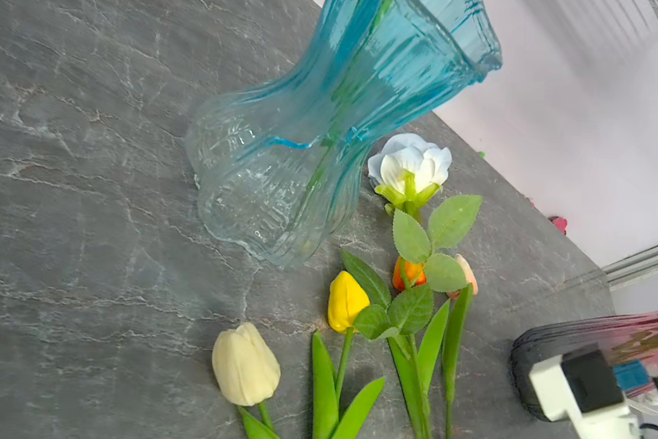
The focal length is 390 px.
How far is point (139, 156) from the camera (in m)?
0.257
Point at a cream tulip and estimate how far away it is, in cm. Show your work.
Position in the image: (246, 373)
Edges: (229, 329), (260, 403)
Size in pixels = √((260 − 229)² + (403 − 329)²) = 80 px
Actual size ≈ 4.4 cm
Distance from the camera = focal length × actual size / size in pixels = 390 × 4.4 / 80 = 21.5 cm
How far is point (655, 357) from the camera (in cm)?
37.7
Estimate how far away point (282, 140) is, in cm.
21.7
